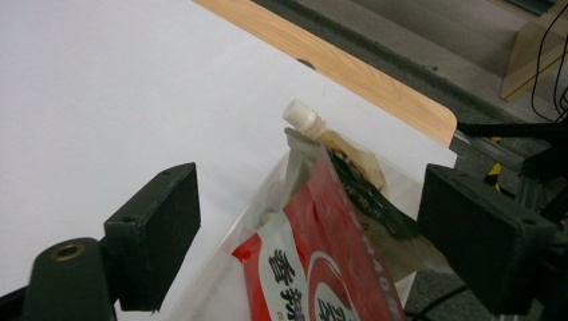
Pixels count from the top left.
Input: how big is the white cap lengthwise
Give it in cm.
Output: 2.9 centimeters
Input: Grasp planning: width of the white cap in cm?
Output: 1.7 centimeters
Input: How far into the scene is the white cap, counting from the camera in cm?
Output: 19.5 centimeters
